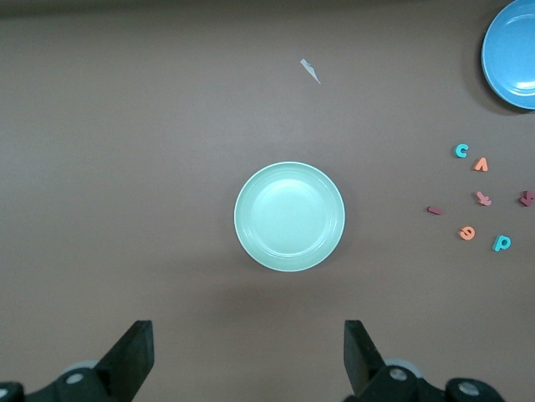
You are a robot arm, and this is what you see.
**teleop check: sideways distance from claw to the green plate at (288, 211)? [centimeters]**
I'd say 4.4 cm right.

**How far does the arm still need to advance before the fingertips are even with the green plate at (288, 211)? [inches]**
Estimated 17.2 in.

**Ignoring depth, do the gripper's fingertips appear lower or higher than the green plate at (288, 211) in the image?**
The gripper's fingertips are lower in the image.

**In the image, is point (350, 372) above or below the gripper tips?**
Point (350, 372) appears below the gripper tips in the image.

